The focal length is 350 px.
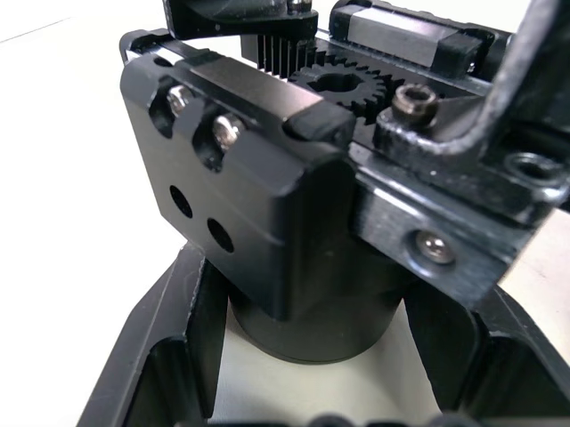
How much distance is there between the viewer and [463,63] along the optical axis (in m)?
0.06

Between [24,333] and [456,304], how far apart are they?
0.340 feet

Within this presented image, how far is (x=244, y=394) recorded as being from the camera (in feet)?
0.28

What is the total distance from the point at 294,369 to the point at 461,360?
0.04 meters

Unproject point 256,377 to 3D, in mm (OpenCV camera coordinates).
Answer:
(-7, 41, 86)

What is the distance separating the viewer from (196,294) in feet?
0.21

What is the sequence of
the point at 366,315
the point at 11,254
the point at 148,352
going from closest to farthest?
the point at 148,352 < the point at 366,315 < the point at 11,254

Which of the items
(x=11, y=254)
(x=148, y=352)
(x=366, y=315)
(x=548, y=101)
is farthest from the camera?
(x=11, y=254)

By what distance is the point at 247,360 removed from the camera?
8.8cm

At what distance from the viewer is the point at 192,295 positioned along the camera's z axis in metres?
0.06

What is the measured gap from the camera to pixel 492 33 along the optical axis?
0.204ft

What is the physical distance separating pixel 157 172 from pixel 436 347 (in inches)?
2.57

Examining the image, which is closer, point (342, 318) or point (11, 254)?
point (342, 318)

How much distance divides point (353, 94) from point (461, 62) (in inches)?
0.81

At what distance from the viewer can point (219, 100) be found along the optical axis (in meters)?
0.05

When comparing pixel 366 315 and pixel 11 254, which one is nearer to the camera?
pixel 366 315

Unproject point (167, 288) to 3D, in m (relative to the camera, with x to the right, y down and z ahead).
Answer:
(-0.022, 0.014, 0.065)

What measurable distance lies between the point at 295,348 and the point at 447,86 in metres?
0.06

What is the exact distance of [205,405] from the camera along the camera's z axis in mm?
65

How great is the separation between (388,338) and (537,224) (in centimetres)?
6.3

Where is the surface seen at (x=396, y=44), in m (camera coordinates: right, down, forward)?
(0.021, -0.032, 0.066)

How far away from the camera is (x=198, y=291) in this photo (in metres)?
0.06

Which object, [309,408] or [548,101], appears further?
[309,408]
